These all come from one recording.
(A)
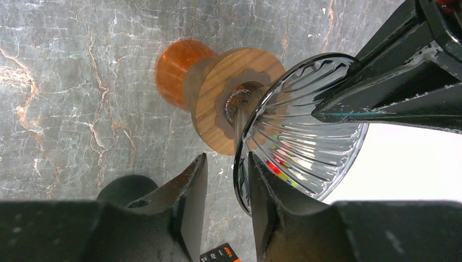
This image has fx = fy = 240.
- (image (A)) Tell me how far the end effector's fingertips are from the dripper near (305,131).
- Roughly 6.8 cm.
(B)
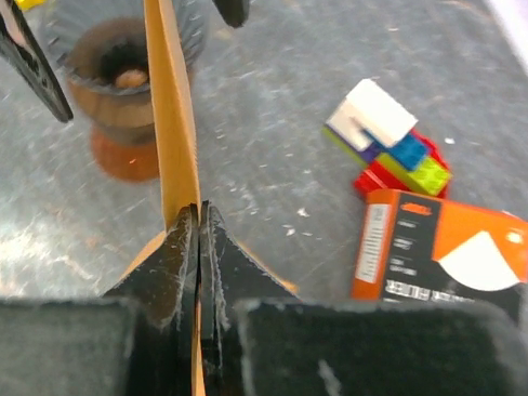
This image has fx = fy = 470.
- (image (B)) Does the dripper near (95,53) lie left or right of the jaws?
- Left!
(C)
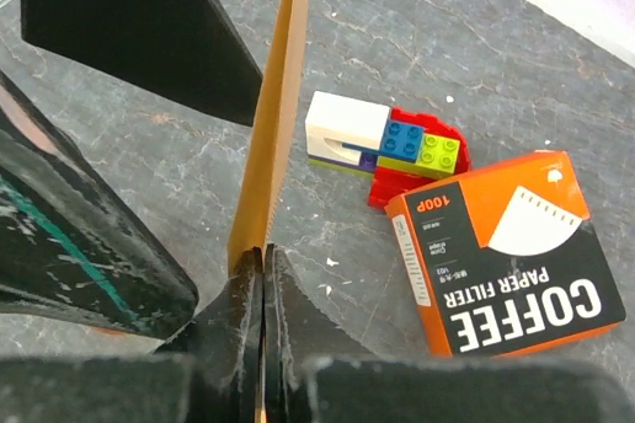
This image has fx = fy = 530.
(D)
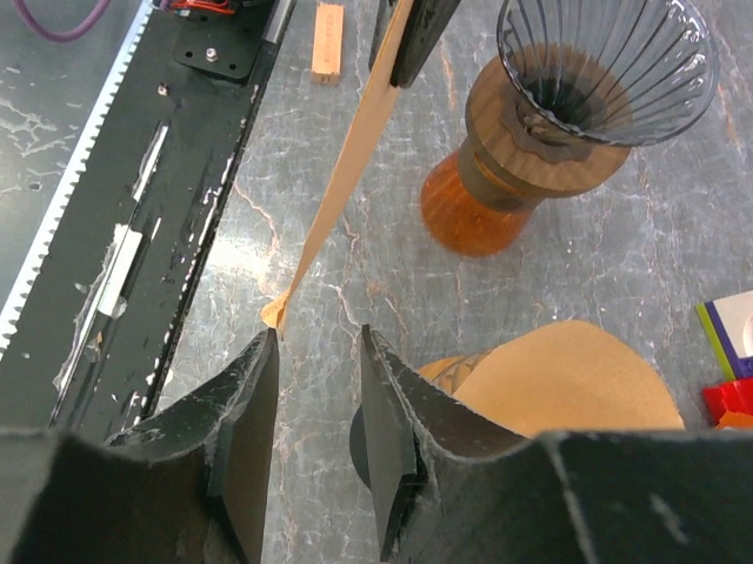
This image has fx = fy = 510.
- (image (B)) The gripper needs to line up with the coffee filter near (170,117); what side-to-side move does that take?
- Roughly 0.8 cm left for the coffee filter near (170,117).
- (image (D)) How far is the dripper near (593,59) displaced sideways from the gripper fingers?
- Maybe 15.7 cm right.
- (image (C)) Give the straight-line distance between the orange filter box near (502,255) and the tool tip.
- 29.8 cm in a straight line.
